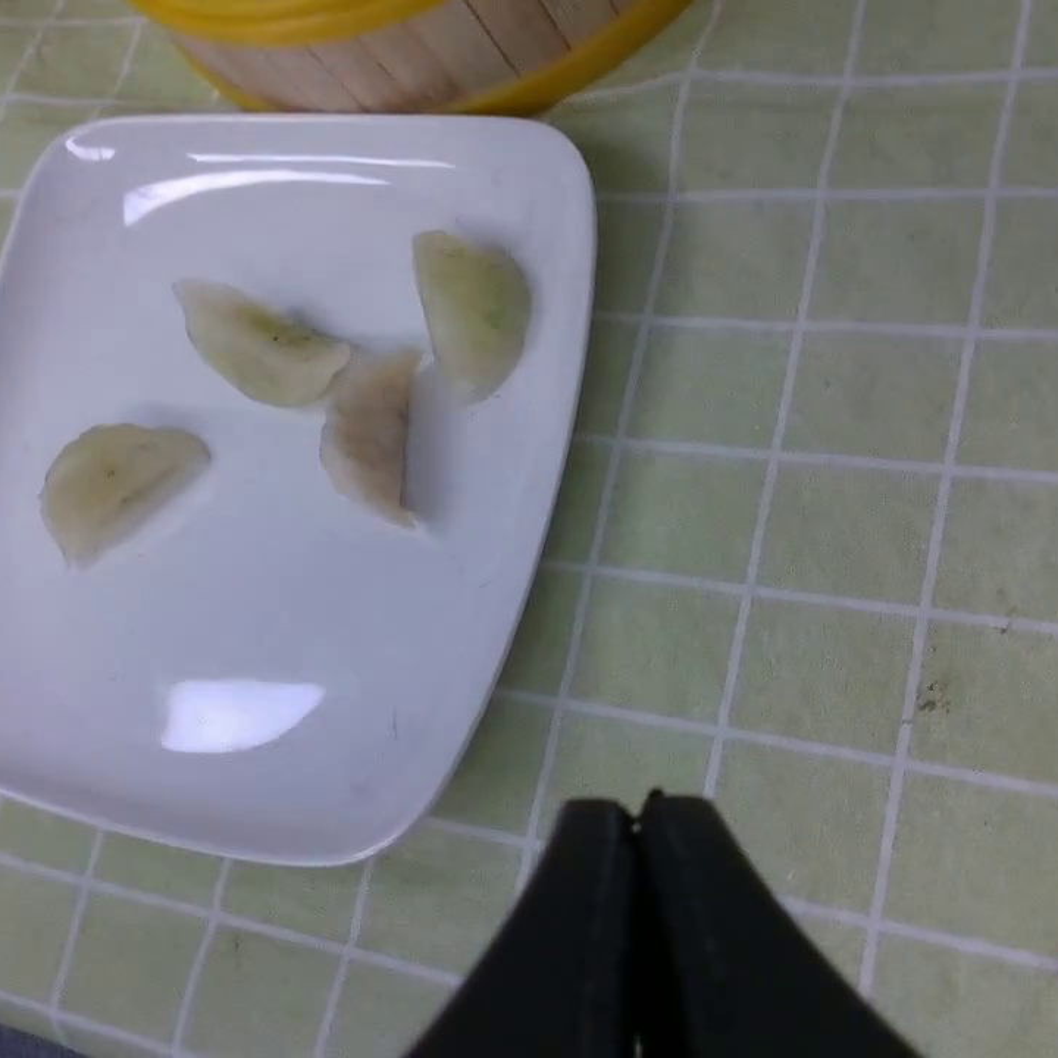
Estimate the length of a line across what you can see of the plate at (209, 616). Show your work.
Physical span: about 24.0 cm
Edge pixels: (124, 833), (363, 116)
Span in the image = sqrt((363 - 124)^2 + (833 - 116)^2) = 756 px
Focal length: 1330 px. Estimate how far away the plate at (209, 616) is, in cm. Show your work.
Distance from the camera = focal length * physical span / span in the image = 1330 * 24.0 / 756 = 42.2 cm
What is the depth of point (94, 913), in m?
0.41
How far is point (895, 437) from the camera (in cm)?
35.4
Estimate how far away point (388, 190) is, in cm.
44.3
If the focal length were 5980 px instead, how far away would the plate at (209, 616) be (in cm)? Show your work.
Distance from the camera = focal length * physical span / span in the image = 5980 * 24.0 / 756 = 189.8 cm
